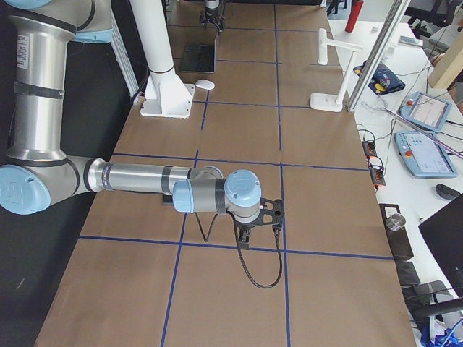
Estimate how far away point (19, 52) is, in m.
0.539
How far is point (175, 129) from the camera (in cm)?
136.2
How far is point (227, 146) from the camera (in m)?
1.299
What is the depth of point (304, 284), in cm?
94.0
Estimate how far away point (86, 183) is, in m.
0.714
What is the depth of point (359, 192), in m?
1.155
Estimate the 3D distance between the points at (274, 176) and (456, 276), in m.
0.710
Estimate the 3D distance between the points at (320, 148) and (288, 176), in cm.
24.2
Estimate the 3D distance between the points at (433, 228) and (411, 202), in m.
0.327
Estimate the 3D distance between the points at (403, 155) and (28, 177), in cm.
154.8
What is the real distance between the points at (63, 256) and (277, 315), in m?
0.884
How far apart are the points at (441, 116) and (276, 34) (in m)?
1.155
